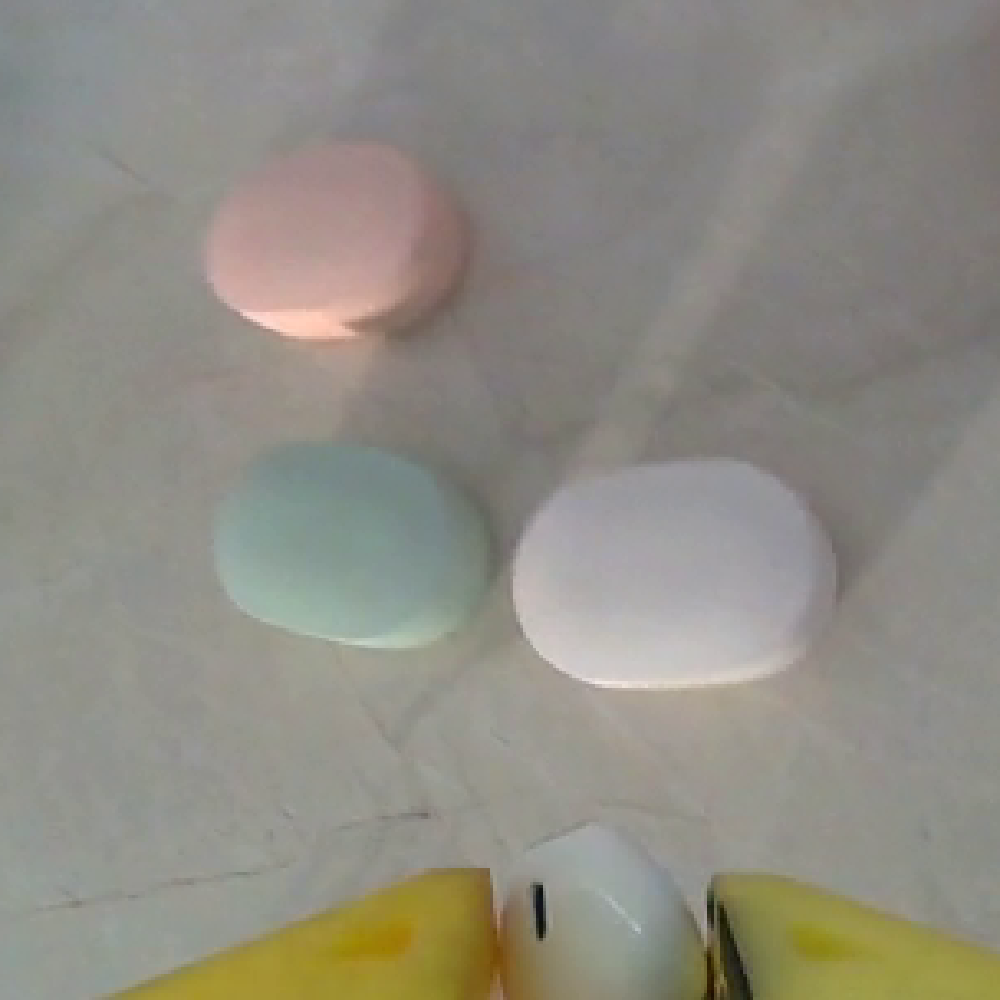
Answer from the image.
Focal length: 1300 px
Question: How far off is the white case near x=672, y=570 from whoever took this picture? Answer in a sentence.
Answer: That's 9.2 inches.

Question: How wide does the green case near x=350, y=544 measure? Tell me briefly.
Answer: Best guess: 1.6 inches.

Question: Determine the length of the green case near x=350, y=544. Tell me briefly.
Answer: around 2.5 inches

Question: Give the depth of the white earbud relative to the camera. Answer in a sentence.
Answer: It's 3.4 inches away.

